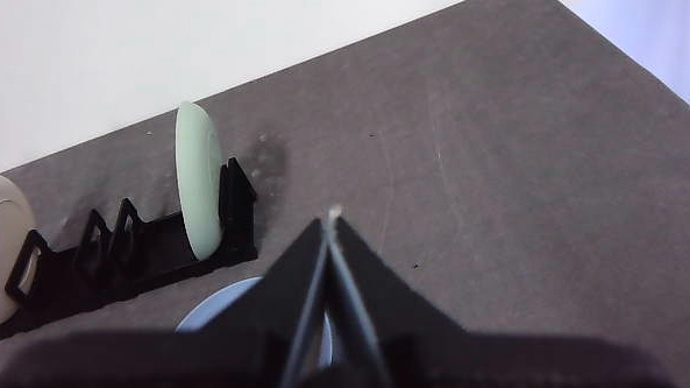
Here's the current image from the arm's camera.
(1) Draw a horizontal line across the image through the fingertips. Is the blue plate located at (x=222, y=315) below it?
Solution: yes
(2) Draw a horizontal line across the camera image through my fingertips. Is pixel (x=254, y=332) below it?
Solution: yes
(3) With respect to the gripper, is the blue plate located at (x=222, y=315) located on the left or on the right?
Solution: left
